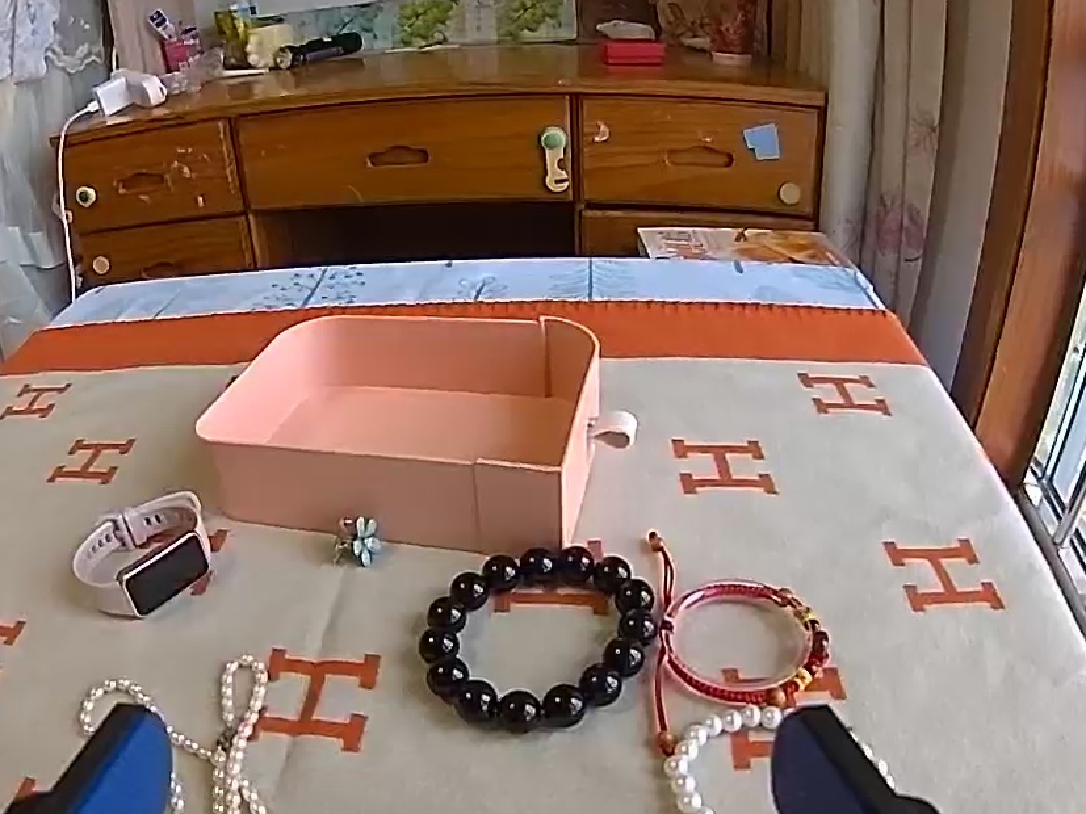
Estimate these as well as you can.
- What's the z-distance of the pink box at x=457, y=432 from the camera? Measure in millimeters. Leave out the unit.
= 417
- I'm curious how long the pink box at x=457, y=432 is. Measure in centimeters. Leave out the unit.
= 20.7
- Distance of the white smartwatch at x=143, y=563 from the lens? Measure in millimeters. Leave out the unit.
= 322
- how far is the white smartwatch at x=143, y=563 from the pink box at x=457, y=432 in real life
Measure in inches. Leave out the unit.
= 6.9
